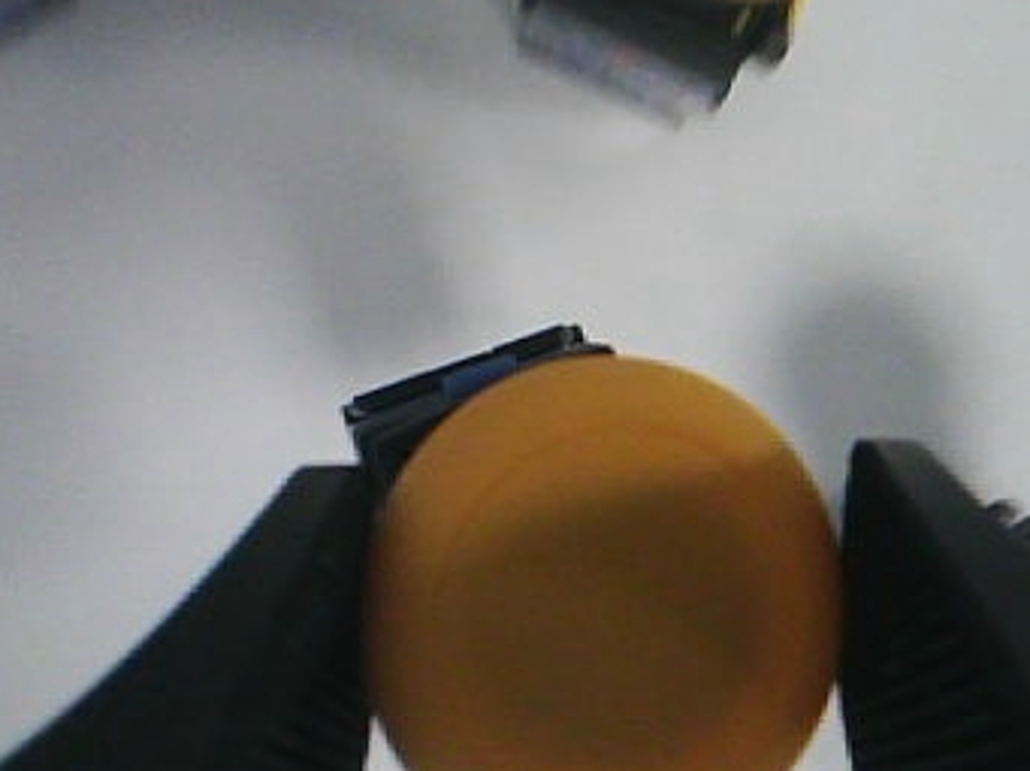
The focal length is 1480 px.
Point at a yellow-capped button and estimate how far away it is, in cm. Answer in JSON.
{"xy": [596, 606], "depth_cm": 10.6}
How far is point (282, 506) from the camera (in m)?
0.106
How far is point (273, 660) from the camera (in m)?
0.085
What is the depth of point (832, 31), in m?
0.280
